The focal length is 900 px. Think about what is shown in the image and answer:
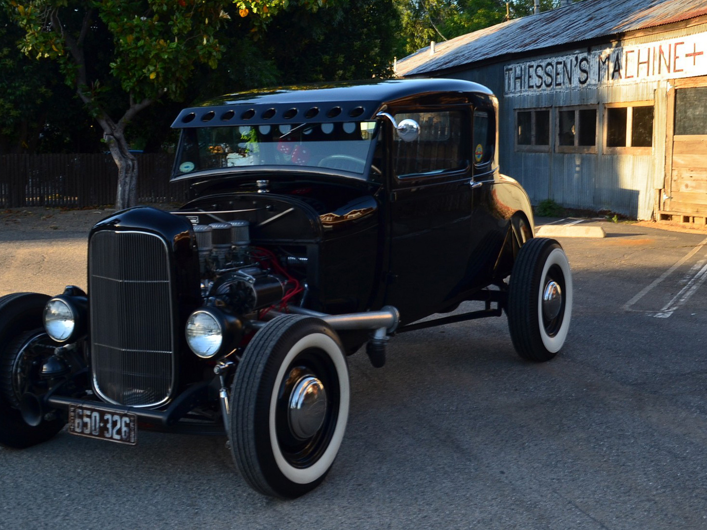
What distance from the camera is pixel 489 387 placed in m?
6.08

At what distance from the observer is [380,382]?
6.27 m

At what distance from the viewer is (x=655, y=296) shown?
9.31 m

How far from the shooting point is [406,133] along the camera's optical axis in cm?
520

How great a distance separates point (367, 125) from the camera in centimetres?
554

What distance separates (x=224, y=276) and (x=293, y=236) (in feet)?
1.91

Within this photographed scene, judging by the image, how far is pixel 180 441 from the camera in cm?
507

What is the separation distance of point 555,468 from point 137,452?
222cm

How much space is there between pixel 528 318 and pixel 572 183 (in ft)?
42.7

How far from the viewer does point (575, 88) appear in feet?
60.6

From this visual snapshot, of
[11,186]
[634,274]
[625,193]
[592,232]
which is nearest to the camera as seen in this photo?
[634,274]

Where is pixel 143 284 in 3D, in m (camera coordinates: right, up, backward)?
(-1.02, -0.10, -4.45)

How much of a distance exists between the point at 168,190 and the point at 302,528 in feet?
61.1

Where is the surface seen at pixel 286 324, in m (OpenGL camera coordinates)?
(-0.31, -0.28, -4.24)

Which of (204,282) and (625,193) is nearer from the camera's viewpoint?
(204,282)

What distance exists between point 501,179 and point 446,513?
11.4 feet

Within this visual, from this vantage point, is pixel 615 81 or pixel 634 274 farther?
pixel 615 81

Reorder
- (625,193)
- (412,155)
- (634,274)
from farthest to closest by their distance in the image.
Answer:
(625,193) → (634,274) → (412,155)

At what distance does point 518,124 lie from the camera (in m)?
21.0

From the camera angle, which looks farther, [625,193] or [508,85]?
[508,85]

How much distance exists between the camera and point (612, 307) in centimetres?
876

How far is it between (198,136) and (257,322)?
1865 mm

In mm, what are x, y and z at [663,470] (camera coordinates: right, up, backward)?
(1551, -1028, -4430)
